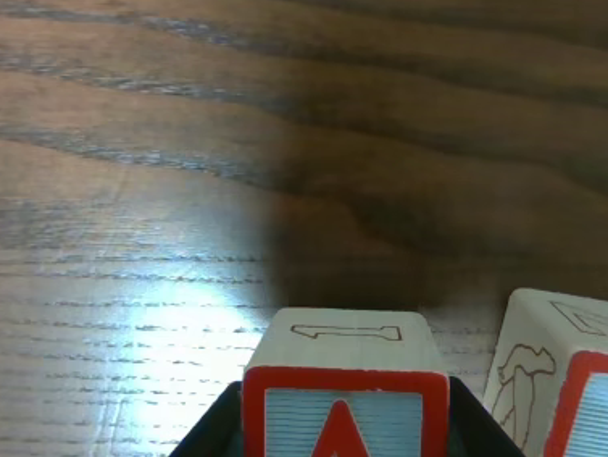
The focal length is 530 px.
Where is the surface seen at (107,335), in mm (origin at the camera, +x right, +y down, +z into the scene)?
(-44, 24, 119)

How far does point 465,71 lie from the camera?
0.10 m

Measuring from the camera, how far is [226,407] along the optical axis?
84 mm

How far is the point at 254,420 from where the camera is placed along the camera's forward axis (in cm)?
7.5

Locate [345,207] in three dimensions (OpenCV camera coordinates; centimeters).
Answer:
(0.9, -0.4, 11.0)

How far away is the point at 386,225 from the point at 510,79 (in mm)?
39

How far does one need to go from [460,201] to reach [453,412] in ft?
0.16

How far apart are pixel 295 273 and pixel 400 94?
0.142ft

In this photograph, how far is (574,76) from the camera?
0.10 metres

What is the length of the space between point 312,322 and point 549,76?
0.222 ft

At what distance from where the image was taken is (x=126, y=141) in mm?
110

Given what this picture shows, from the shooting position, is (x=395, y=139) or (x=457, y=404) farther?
(x=395, y=139)

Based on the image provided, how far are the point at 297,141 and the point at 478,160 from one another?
0.04 meters

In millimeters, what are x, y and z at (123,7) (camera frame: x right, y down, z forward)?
(-35, -44, 105)

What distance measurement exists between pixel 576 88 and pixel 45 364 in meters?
0.13

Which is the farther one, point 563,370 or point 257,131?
point 257,131

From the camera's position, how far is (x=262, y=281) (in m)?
0.12

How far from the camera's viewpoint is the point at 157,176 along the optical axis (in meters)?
0.11

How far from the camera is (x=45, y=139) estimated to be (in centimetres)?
11.1

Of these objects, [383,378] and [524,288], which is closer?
[383,378]

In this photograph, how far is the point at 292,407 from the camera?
0.07 metres
